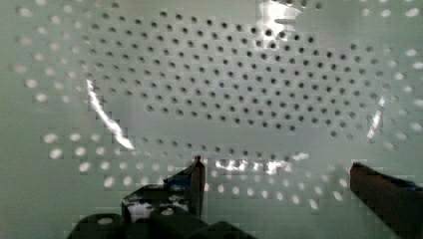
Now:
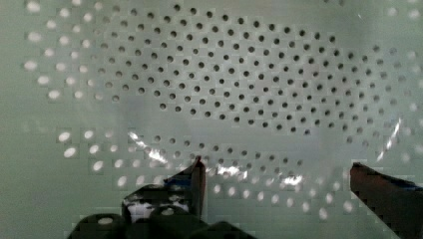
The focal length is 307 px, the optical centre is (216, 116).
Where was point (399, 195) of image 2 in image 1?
on the gripper
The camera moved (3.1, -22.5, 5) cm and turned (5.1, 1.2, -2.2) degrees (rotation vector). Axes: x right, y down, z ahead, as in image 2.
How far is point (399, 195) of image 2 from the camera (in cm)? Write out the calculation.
In image 1: it moves with the camera, so can't triangulate
Depth by eye: about 12.8 cm
